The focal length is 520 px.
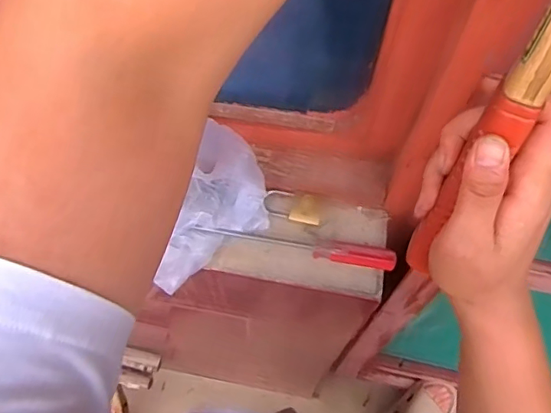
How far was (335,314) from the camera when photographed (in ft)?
4.809

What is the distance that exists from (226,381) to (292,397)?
0.640 feet

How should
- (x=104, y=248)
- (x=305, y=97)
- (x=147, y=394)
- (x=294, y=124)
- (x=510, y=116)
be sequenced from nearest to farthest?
1. (x=104, y=248)
2. (x=510, y=116)
3. (x=294, y=124)
4. (x=305, y=97)
5. (x=147, y=394)

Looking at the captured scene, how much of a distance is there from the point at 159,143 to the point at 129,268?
0.047 metres

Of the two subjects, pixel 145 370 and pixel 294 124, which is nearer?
pixel 294 124

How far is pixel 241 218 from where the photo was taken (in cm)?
56.4

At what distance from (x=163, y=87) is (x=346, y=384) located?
56.84 inches

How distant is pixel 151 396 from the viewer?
4.985 ft

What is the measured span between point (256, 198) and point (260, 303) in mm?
989

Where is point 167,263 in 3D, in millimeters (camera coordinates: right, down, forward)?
(-110, 58, 537)

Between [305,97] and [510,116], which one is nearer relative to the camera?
[510,116]

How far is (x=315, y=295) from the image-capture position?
1.484m

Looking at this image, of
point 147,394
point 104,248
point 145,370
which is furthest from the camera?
point 147,394

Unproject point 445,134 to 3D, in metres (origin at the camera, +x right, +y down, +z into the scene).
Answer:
(0.092, -0.039, 0.282)

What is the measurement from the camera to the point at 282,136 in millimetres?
556

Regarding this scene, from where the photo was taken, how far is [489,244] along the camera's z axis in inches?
10.09

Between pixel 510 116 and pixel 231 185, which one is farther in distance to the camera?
pixel 231 185

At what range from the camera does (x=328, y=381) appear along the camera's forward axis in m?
1.495

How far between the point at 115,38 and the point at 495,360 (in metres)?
0.274

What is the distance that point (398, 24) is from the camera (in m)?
0.394

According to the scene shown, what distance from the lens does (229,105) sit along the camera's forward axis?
559 mm

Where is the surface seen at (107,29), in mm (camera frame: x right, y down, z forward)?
(-52, -54, 163)
